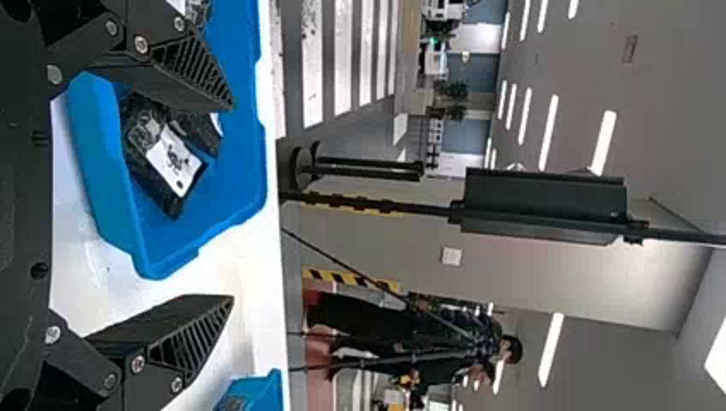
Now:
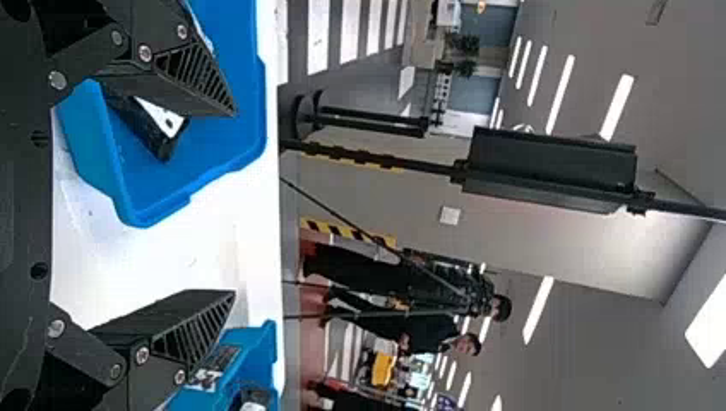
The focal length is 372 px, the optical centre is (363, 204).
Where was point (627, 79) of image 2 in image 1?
[610, 115]
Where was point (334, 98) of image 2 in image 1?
[331, 148]
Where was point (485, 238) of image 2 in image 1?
[488, 277]
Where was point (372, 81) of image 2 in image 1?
[366, 130]
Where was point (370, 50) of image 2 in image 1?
[363, 101]
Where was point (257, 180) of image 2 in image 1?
[259, 232]
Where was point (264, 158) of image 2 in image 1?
[265, 210]
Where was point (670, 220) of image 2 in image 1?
[669, 248]
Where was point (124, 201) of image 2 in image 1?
[141, 254]
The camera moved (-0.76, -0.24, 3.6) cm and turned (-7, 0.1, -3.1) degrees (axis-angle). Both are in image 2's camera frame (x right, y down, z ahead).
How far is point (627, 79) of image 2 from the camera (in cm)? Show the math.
In image 1: (610, 115)
Lens distortion: small
Without the rotation = (610, 115) rotated by (7, -0.1, 3.1) degrees = (624, 80)
Disparity in x = 624 − 627 = -3 px, too small to triangulate
Depth ≈ 364.3 cm
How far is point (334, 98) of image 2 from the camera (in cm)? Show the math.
In image 1: (331, 148)
Lens distortion: small
Without the rotation = (331, 148) rotated by (7, -0.1, 3.1) degrees = (334, 99)
Disparity in y = 99 − 98 = 1 px, too small to triangulate
Depth ≈ 336.6 cm
